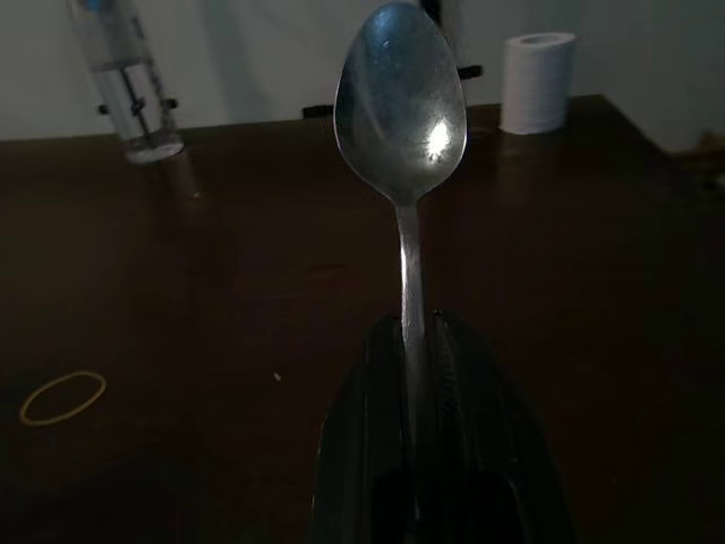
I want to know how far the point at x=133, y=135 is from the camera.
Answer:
57.1 centimeters.
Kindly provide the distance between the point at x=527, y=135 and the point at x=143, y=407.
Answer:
45.2 centimeters.
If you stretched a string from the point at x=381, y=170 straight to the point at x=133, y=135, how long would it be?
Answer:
54.6 centimeters.
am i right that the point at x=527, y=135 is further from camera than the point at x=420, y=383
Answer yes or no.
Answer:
Yes.
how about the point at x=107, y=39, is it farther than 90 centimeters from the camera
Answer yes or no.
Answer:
No.
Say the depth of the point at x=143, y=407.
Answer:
23.2 centimeters.
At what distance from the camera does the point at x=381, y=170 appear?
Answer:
12.9 centimeters.
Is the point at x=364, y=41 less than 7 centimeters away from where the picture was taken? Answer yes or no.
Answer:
No.
